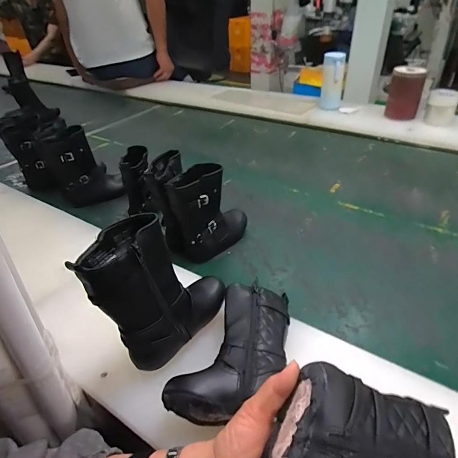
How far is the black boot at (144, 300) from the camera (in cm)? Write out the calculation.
Edge pixels: (99, 232), (193, 337)
True span ~ 17.8 cm
Span in the image = sqrt((193 - 99)**2 + (337 - 232)**2) = 141 px
Focal length ~ 350 px
Distance from the camera = focal length * true span / span in the image = 350 * 17.8 / 141 = 44.2 cm
